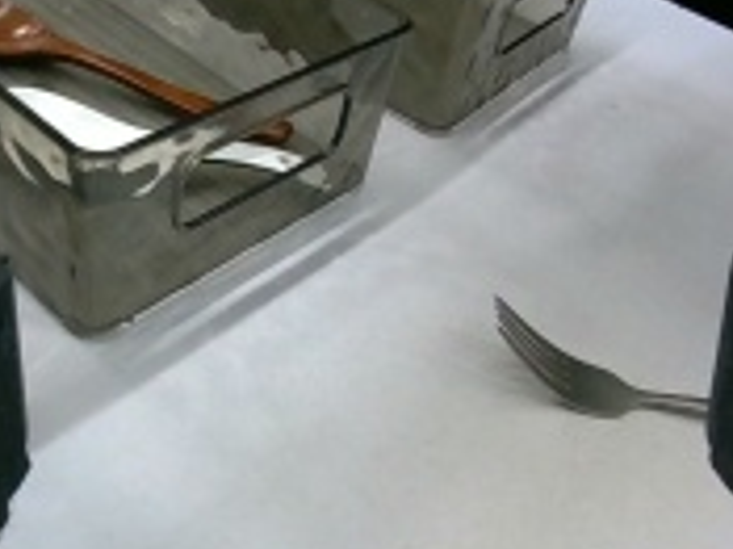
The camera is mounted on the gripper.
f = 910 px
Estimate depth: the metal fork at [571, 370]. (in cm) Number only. 32.3
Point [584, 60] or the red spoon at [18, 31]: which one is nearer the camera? red spoon at [18, 31]
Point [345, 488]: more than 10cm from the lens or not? Yes
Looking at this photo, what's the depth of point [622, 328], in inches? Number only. 14.1
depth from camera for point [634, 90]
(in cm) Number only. 50.3
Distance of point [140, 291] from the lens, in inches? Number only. 11.6
